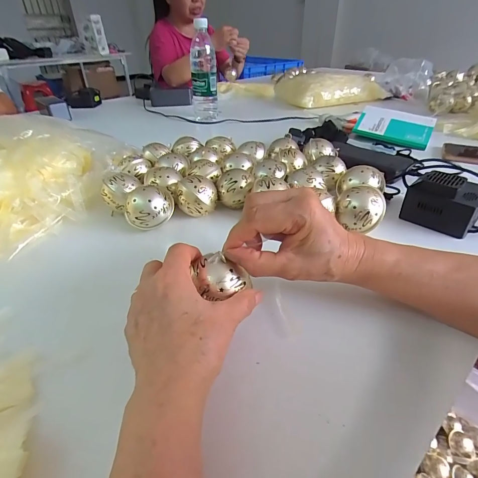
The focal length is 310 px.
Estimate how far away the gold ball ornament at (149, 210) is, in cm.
39.1
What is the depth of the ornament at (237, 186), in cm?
43.0
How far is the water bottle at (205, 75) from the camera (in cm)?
79.1
